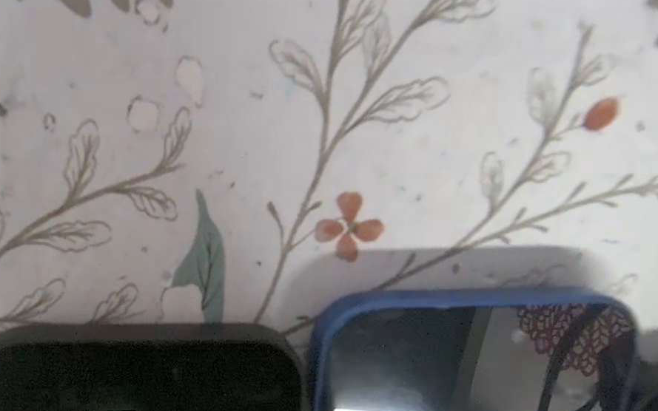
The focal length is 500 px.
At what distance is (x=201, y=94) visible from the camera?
97 millimetres

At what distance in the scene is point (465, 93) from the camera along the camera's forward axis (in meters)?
0.11

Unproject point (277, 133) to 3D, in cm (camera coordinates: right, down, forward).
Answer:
(-1.1, -1.3, 10.3)

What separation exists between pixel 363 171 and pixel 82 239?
0.06m

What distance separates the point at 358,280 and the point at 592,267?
0.05 m

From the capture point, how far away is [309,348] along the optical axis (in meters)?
0.11

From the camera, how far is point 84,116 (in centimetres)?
9.0

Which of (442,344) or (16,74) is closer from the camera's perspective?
(16,74)

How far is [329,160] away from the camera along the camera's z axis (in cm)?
10.7

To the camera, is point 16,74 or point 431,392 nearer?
point 16,74

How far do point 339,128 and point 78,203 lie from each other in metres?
0.06

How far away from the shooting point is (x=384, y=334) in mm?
113

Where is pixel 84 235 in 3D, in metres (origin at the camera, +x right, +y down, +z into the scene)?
(-0.049, 0.005, 0.093)

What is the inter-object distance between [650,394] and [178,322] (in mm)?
110

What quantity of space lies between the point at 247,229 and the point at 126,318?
1.25 inches

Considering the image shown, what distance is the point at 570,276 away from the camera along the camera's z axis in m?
0.13

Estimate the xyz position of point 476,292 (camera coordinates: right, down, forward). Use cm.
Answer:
(3.0, 1.9, 12.2)

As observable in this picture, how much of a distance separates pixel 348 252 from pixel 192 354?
0.129 ft

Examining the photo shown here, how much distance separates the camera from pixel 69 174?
0.09 metres

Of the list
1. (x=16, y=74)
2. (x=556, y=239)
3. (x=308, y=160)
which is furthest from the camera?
(x=556, y=239)

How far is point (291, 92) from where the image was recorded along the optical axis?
10.2 centimetres

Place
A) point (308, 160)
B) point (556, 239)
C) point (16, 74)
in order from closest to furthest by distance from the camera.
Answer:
1. point (16, 74)
2. point (308, 160)
3. point (556, 239)
